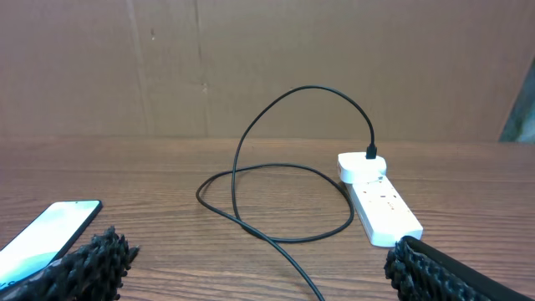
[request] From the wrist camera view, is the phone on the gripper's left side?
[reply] Yes.
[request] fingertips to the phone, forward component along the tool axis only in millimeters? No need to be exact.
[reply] 183 mm.
